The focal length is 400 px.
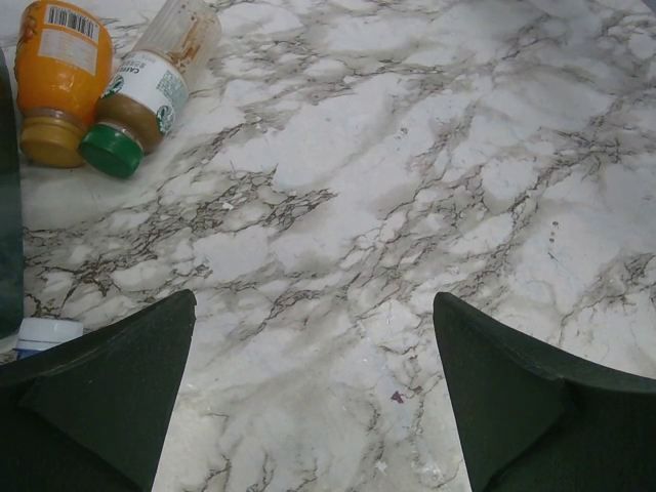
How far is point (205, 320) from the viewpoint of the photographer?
287 mm

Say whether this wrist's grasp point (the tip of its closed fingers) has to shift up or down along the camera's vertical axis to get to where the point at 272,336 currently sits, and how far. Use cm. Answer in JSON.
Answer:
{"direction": "down", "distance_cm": 4.3}

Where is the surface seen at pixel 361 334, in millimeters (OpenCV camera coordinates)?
(22, 63, 301)

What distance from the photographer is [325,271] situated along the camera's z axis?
0.32m

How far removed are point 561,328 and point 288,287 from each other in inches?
8.96

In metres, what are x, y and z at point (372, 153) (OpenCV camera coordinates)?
(0.038, -0.090, 0.371)

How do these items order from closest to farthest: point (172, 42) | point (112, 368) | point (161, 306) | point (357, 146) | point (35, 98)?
point (112, 368)
point (161, 306)
point (35, 98)
point (172, 42)
point (357, 146)

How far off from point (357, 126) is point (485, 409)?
32.3cm

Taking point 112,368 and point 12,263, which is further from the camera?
point 12,263

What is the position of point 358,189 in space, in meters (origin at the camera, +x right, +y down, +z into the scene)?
(0.024, -0.054, 0.353)

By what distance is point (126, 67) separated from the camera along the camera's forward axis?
11.85 inches

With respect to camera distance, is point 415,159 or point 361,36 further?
point 361,36

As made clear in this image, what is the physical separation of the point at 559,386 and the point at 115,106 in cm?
32.1

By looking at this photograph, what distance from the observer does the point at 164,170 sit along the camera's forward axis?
32.9cm

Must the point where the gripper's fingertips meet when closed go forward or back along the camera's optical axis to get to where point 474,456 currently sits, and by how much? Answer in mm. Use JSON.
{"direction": "back", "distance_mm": 41}

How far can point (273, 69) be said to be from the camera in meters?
0.39

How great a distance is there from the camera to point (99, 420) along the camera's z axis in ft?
0.29

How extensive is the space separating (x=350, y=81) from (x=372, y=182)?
0.397 ft

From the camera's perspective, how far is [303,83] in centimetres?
39.2

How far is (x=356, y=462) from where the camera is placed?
10.45 inches

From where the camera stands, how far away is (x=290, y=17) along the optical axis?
428 mm

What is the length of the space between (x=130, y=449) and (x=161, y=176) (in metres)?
0.27

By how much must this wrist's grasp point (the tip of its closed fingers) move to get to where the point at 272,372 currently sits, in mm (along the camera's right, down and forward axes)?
(-35, 66, 131)

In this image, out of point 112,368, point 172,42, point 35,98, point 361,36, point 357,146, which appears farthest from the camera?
point 361,36

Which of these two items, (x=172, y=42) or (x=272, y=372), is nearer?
(x=272, y=372)

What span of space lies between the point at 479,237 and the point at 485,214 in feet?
0.08

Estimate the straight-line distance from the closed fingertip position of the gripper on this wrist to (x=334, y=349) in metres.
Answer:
0.15
